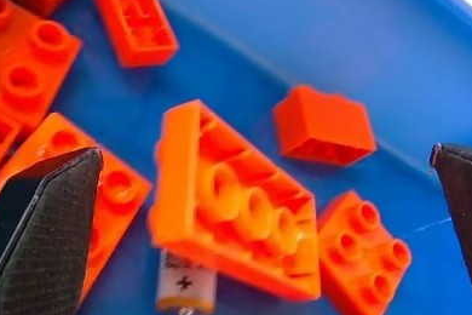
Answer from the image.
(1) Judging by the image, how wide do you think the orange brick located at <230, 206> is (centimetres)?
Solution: 3.4
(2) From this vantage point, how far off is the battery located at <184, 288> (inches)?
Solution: 4.8
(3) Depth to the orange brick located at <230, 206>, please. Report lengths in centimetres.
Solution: 11.9
